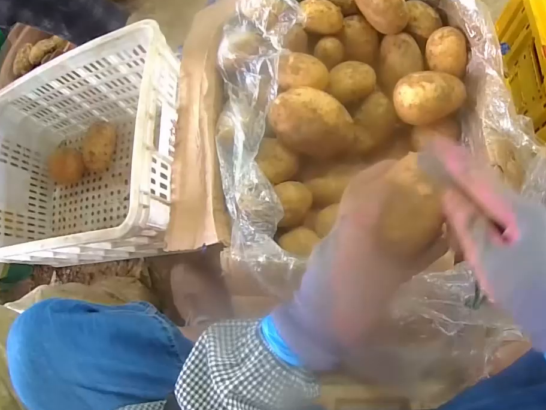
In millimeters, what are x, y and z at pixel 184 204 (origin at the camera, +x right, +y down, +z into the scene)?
(-136, -3, 552)

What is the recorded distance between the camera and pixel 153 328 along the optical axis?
338mm

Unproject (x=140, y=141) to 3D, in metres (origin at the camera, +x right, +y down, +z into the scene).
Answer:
(-0.194, -0.091, 0.501)

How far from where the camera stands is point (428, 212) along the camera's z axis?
25.4 centimetres

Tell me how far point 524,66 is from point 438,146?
0.559 m

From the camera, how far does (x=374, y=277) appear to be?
24.7 cm

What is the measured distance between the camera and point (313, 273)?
0.240 meters

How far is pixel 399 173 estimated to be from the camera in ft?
0.866

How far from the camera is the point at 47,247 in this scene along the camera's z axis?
524 millimetres

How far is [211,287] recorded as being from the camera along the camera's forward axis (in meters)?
0.654

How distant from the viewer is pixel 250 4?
0.486 m

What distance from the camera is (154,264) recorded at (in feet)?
2.562

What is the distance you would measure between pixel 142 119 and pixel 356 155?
0.328 meters

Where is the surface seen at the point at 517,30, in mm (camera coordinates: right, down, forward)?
(475, -392, 589)
